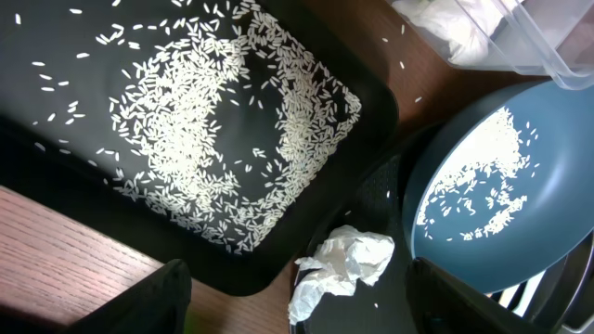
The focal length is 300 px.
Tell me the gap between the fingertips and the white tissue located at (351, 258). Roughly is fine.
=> It's 160 mm.
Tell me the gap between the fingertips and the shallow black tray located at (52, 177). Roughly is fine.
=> It's 191 mm.
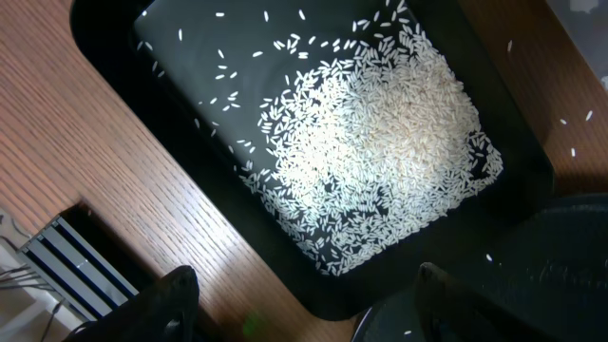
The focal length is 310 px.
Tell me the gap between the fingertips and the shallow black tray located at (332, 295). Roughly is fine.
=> It's 167 mm.
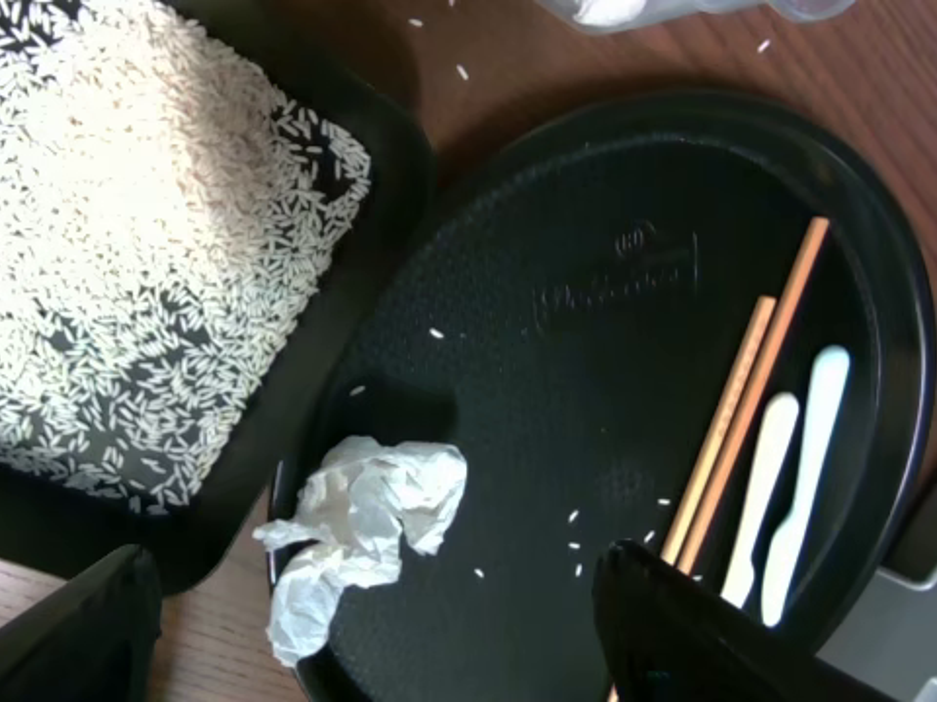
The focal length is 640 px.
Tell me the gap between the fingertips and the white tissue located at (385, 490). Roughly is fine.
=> It's 148 mm.
